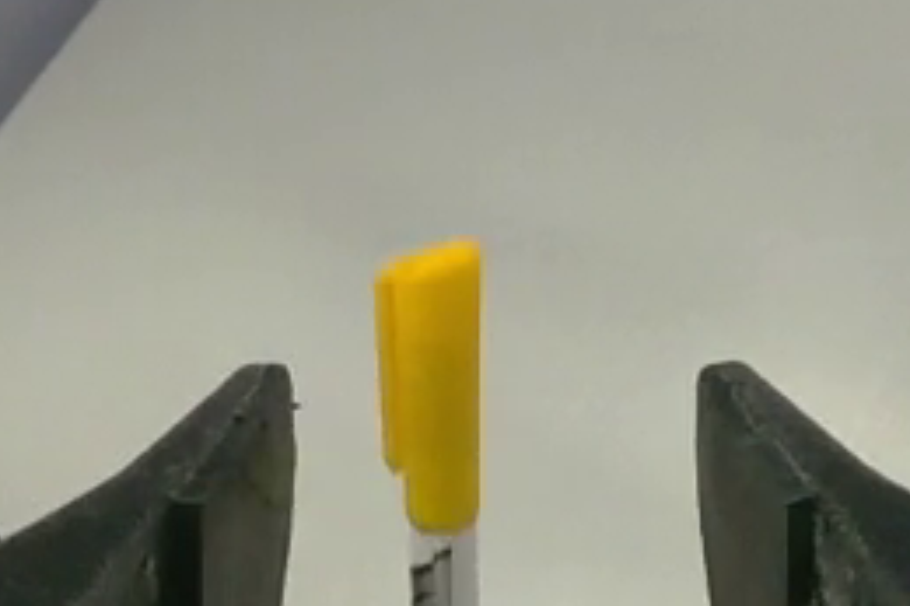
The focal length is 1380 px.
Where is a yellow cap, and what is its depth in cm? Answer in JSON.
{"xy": [428, 288], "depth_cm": 19.1}
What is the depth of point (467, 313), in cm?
19.4
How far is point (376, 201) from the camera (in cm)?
54.5
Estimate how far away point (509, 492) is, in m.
0.44
